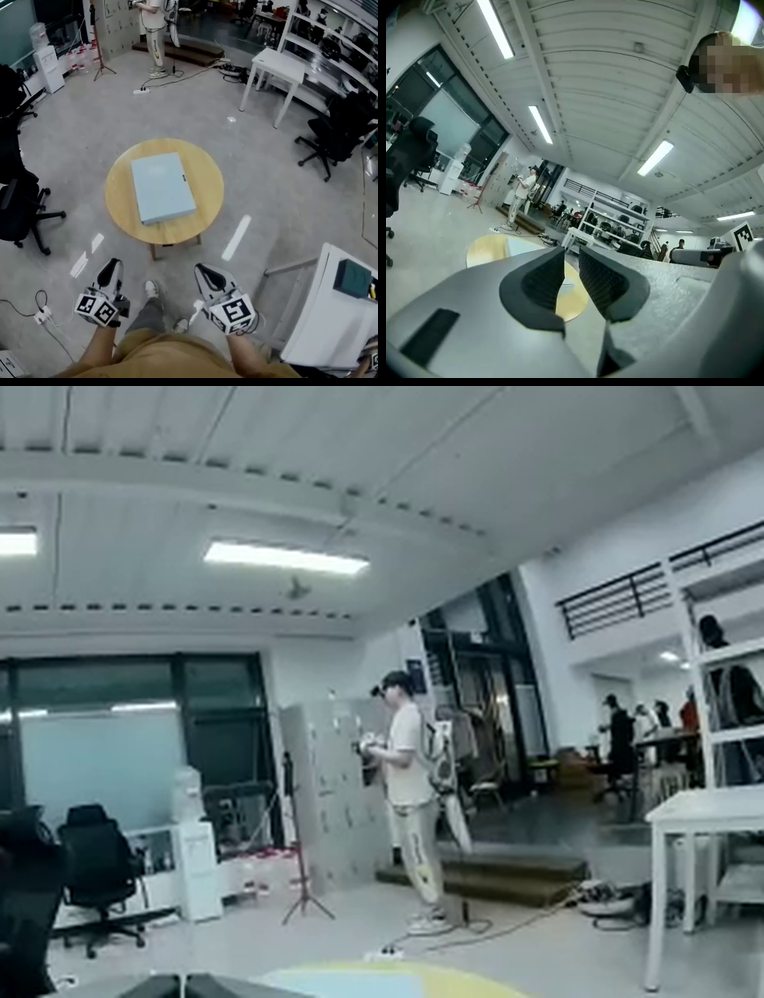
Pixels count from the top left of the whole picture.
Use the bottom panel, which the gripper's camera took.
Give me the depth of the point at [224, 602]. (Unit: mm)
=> 4063mm
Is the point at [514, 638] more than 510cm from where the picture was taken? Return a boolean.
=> True
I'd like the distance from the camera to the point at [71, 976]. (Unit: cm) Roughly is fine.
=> 175cm
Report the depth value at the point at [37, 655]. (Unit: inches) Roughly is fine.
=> 122in
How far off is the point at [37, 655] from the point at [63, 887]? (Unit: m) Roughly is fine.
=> 3.18m
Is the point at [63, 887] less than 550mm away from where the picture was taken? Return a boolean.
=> False
